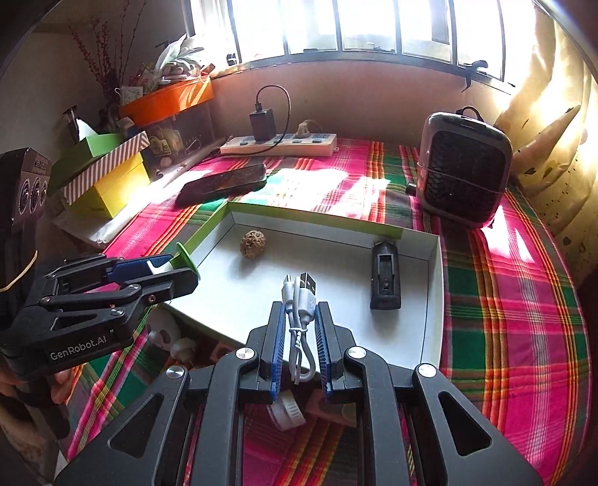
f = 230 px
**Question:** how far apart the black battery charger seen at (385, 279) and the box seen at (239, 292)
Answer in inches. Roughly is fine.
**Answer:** Approx. 5 in

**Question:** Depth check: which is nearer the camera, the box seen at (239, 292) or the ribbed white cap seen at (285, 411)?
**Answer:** The ribbed white cap

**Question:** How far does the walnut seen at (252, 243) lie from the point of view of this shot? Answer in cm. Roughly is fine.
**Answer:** Approx. 23 cm

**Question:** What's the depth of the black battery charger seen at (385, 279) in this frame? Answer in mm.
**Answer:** Approx. 181 mm

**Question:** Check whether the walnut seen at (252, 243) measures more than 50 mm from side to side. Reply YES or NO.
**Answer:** NO

